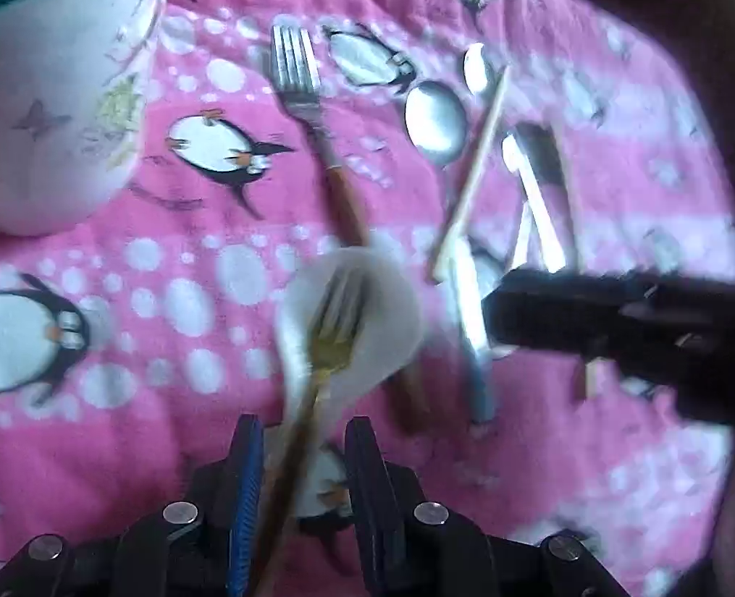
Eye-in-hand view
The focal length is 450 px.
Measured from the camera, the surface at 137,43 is 100 mm away.
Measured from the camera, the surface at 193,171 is 170 mm away.
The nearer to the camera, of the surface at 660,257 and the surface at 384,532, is the surface at 384,532.
